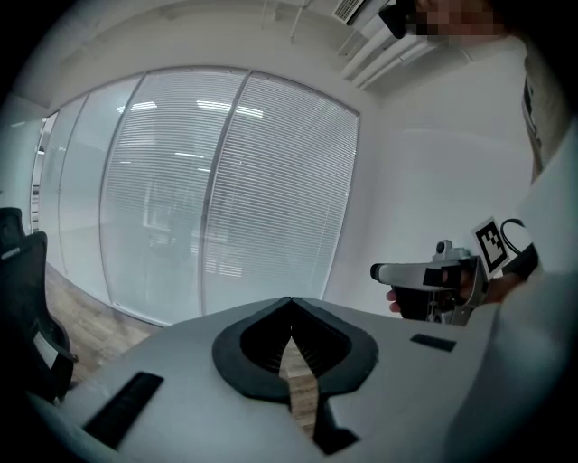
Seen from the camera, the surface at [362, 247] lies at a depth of 1094 millimeters.
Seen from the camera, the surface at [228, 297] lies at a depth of 1028 millimeters.
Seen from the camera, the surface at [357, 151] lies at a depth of 1157 millimeters.
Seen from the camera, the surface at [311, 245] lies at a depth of 1168 millimeters.
